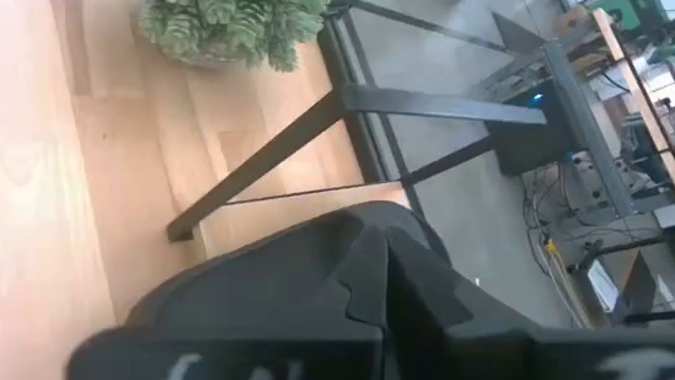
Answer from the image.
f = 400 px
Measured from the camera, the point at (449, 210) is 2.16 m away.
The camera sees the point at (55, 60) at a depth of 0.25 m.
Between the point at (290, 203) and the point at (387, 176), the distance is 0.15 m.
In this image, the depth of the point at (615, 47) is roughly 2.45 m.
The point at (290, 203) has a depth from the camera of 0.28 m.
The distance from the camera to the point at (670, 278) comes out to 4.07 m.
